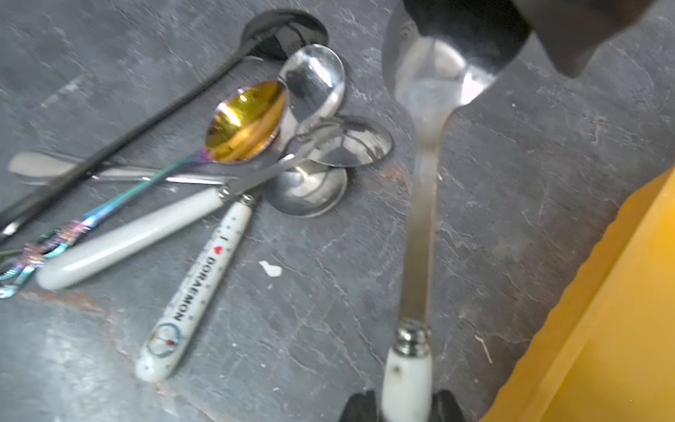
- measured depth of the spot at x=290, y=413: 19 cm
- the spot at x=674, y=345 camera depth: 19 cm
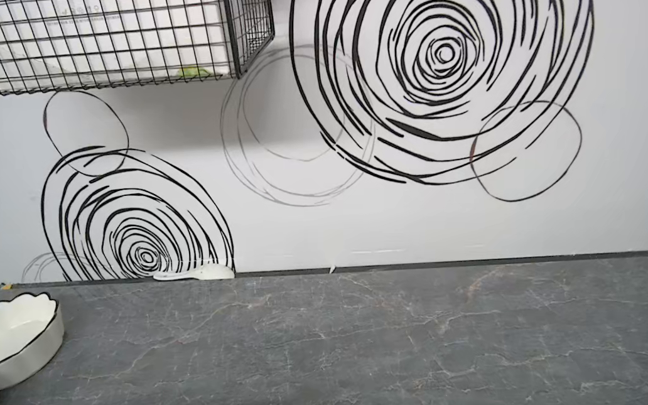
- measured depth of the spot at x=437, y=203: 57 cm
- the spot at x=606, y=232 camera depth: 55 cm
